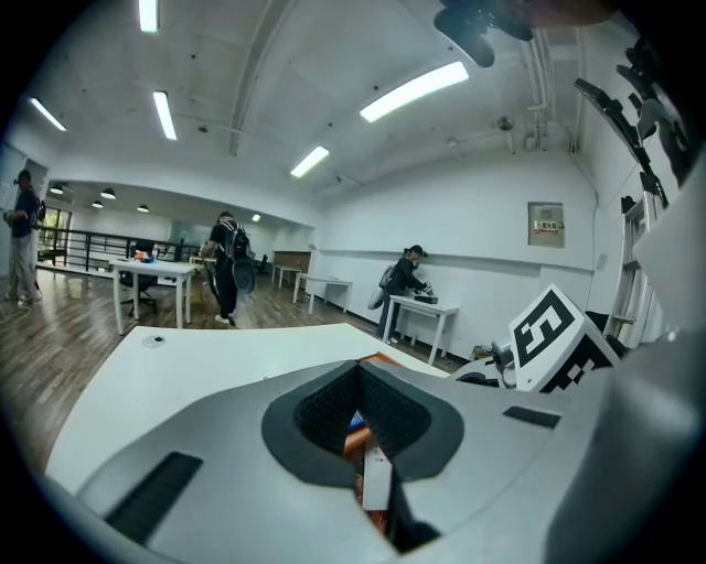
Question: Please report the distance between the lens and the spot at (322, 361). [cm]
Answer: 40.8 centimeters

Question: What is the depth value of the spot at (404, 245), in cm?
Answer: 269.4 centimeters

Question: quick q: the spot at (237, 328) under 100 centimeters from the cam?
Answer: no

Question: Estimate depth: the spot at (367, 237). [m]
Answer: 3.291 meters

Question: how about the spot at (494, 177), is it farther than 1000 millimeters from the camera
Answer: yes

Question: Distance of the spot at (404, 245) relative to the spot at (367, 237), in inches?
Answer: 34.0 inches

